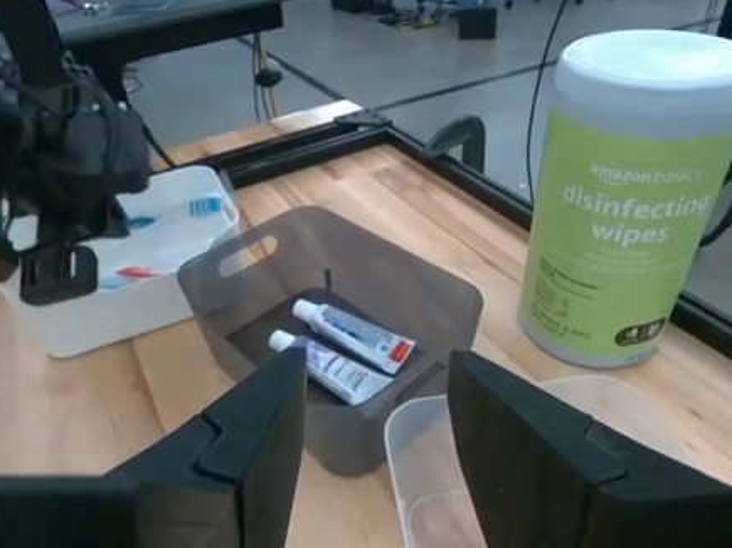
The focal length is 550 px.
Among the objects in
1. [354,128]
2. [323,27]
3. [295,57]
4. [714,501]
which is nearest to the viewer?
[714,501]

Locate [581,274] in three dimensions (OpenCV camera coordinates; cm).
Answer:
(14.1, 0.1, 36.6)

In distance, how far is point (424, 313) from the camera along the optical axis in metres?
0.42

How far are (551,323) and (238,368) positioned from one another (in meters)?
0.23

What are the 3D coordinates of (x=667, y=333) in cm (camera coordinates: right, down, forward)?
(23.9, 4.8, 44.6)

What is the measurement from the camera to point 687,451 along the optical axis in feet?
1.19

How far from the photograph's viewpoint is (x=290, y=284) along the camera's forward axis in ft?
1.60

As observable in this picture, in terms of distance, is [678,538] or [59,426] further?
[59,426]

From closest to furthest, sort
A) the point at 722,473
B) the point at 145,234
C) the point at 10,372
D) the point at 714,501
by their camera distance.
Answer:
the point at 714,501 → the point at 722,473 → the point at 10,372 → the point at 145,234

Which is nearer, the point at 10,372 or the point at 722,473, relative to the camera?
the point at 722,473

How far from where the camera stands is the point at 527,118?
9.528ft

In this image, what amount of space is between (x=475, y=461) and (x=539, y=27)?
4733mm

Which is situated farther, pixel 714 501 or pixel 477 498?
pixel 477 498

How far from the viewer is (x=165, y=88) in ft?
11.45

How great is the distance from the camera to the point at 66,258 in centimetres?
36.2

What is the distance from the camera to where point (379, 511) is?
1.093 ft

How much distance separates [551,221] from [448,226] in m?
0.21

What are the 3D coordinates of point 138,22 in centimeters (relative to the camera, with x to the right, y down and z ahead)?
(-35.6, -39.4, 83.4)

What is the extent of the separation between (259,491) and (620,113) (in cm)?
30.5

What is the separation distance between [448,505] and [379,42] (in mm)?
4252

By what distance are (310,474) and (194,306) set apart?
0.481 feet

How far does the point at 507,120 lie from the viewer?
2.90 m

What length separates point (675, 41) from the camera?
33.5cm
